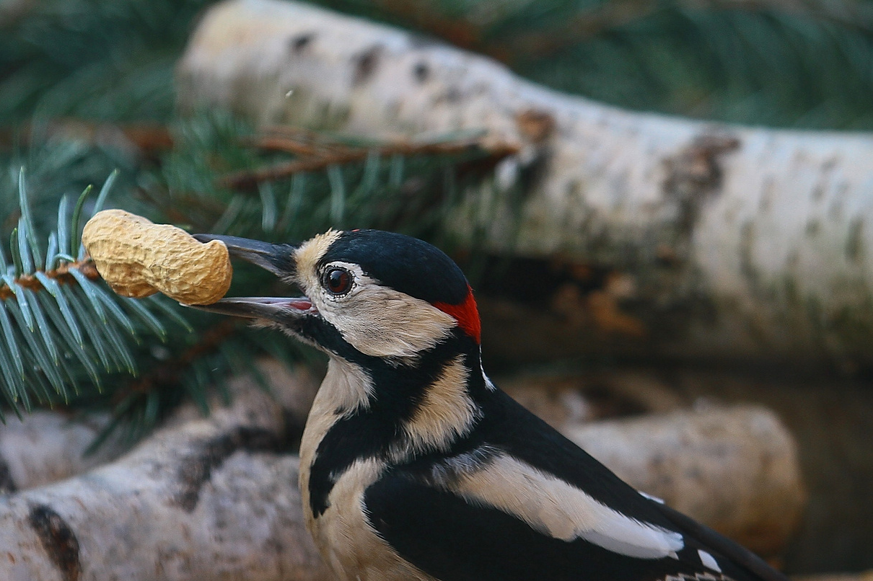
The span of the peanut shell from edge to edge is 1.5 cm.
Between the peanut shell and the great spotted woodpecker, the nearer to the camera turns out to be the peanut shell.
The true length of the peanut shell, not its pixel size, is 3.0 cm.
